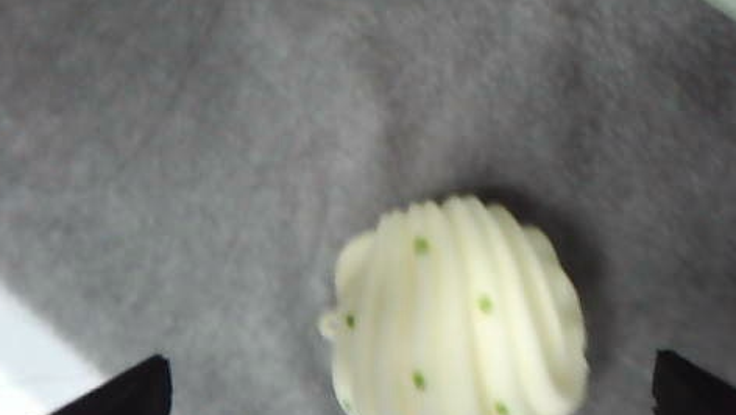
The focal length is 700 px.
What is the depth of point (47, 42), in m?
0.177
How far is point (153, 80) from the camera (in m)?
0.171
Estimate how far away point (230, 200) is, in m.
0.169
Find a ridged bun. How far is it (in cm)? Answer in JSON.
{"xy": [462, 339], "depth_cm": 13.5}
